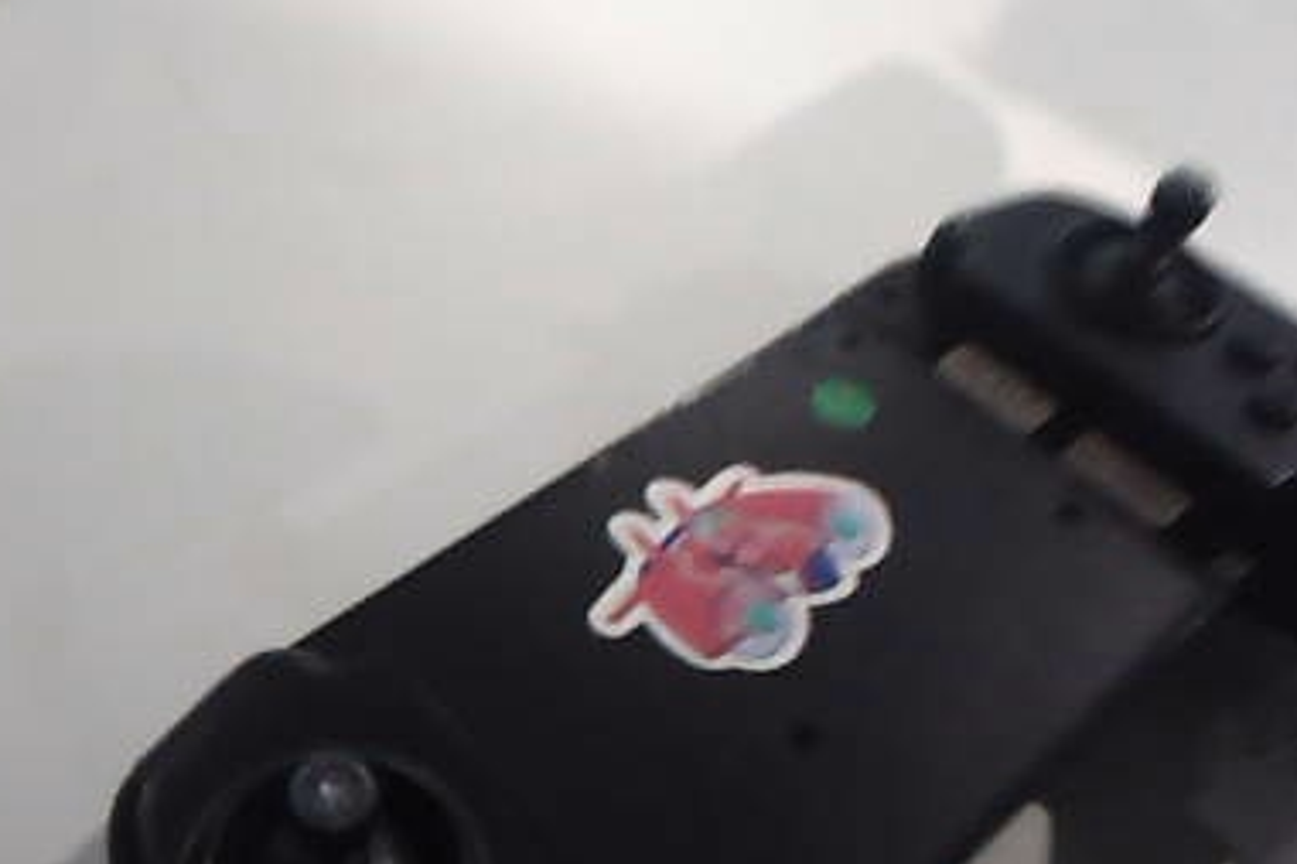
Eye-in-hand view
(1) With respect to the picture, does the green light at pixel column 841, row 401 head down or up to reach the red sticker?
Solution: down
(2) Robot gripper fingers open to 70 millimetres: is the red sticker too wide to fit between them?
Solution: nope
